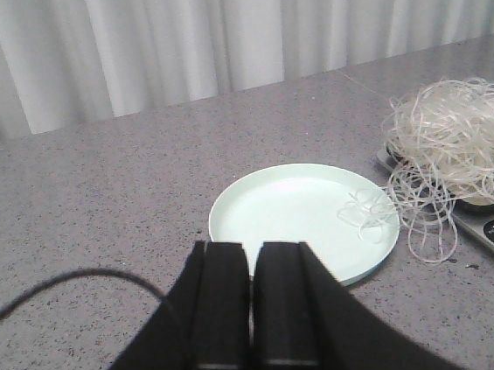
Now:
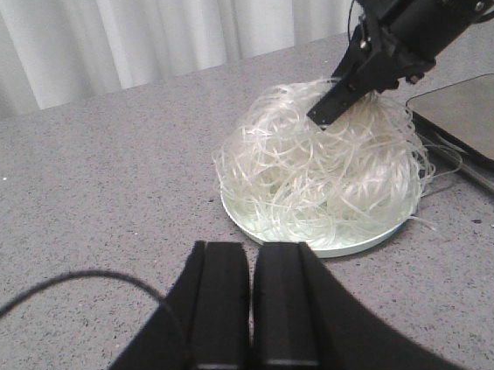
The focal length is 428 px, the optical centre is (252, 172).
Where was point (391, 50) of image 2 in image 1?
moved
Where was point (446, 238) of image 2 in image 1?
[423, 276]
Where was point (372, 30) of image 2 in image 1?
moved
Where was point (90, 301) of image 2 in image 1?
[76, 331]
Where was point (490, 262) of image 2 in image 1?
[463, 301]
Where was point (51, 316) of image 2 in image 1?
[36, 345]
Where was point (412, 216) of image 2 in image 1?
[391, 253]
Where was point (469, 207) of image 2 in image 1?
[445, 247]
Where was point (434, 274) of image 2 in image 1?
[411, 311]
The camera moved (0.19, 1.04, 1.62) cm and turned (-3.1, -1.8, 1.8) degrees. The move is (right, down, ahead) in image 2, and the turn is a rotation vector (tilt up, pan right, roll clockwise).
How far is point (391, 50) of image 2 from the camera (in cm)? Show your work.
Same point in image 1: it moved, so can't triangulate
Depth ≈ 28.3 cm
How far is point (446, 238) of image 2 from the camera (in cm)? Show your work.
Same point in image 1: (423, 276)
Lens distortion: small
Without the rotation = (423, 276) rotated by (3.1, 1.8, -1.8) degrees = (440, 247)
Shift in y = 247 - 238 = 9 px, too small to triangulate
Depth ≈ 35.4 cm
